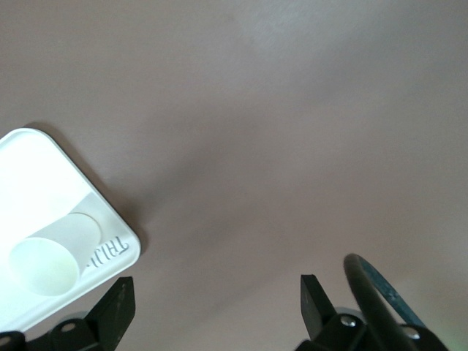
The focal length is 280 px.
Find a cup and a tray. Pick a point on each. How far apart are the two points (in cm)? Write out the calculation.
Cup: pixel (47, 262), depth ≈ 30.6 cm
Tray: pixel (42, 186), depth ≈ 36.1 cm
Difference in the image plane ≈ 9.2 cm
Depth difference = 36.1 - 30.6 = 5.5 cm
Distance = √(difference in the image plane² + depth difference²) = √(9.2² + 5.5²) = 10.7 cm
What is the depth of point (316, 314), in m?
0.117
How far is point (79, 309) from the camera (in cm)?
42.5
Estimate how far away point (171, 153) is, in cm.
35.2
